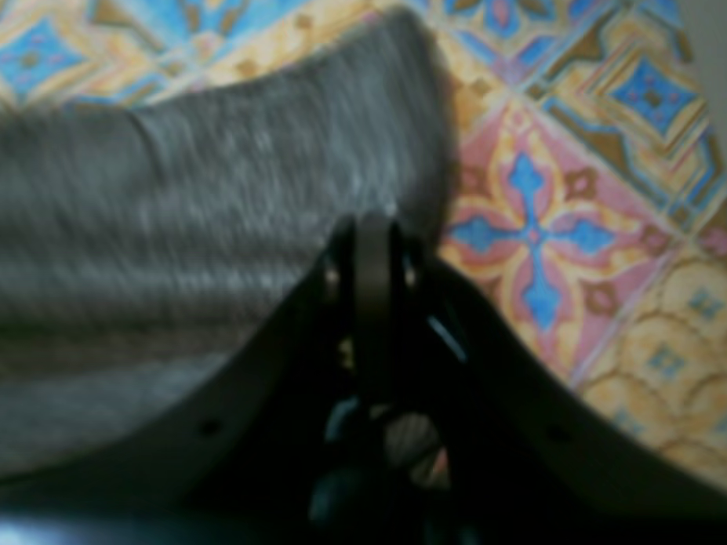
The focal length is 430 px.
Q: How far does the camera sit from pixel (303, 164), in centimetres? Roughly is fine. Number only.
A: 14
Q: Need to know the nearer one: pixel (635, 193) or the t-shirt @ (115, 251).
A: t-shirt @ (115, 251)
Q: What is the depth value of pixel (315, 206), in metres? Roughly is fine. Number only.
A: 0.14
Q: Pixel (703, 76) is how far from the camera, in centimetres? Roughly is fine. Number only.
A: 18
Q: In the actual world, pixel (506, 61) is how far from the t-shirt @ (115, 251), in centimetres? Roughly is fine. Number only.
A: 16
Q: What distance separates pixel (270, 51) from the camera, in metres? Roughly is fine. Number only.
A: 0.17
